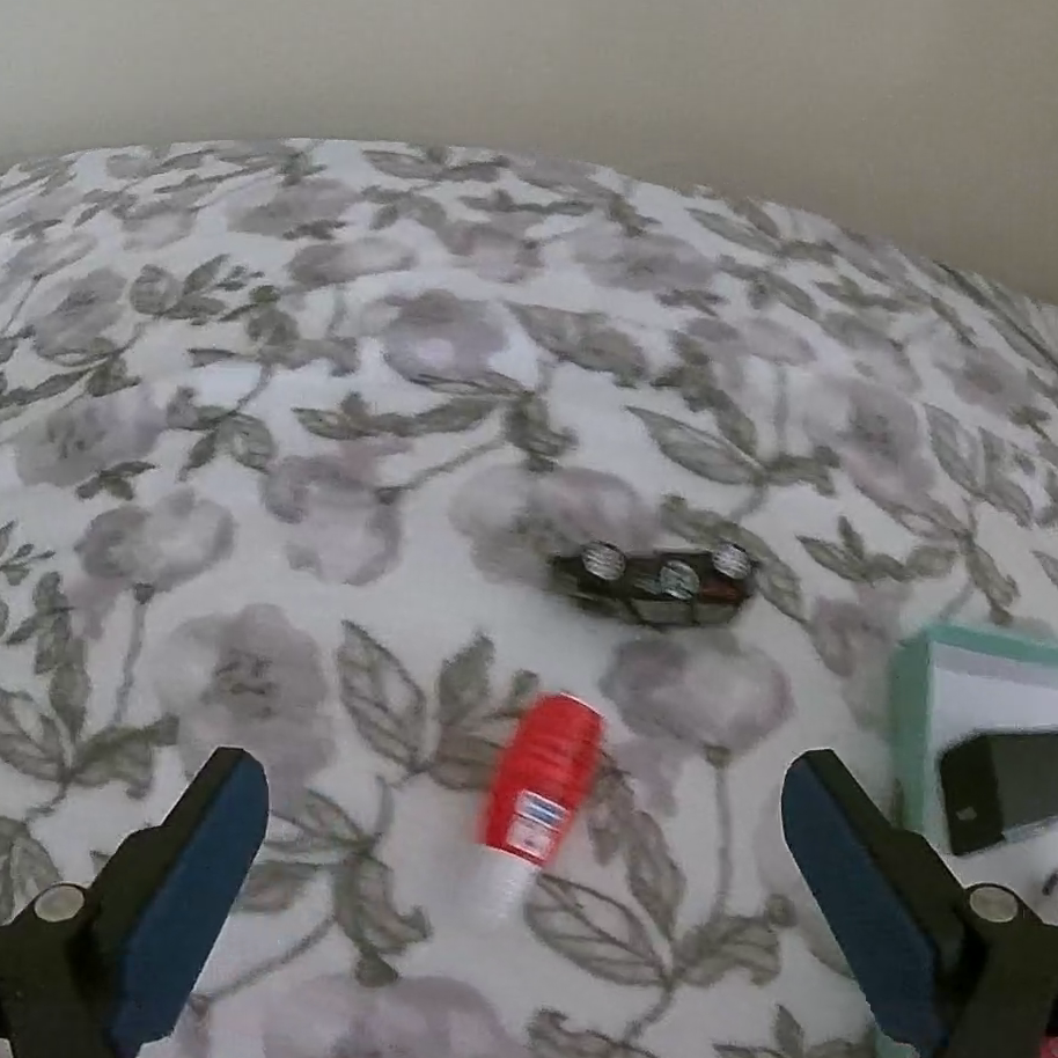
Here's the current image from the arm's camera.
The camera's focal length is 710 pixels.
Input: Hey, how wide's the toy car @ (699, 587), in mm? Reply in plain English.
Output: A gripper closing on the toy car @ (699, 587) needs an opening of about 24 mm.
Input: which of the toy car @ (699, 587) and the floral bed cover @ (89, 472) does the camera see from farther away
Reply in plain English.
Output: Between the floral bed cover @ (89, 472) and the toy car @ (699, 587), the one that lies farther from the camera is the floral bed cover.
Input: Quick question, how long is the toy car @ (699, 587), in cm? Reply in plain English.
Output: The estimated length of the toy car @ (699, 587) is 6.8 cm.
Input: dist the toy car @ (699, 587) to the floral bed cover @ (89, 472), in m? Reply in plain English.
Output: The distance of the toy car @ (699, 587) from the floral bed cover @ (89, 472) is about 0.255 m.
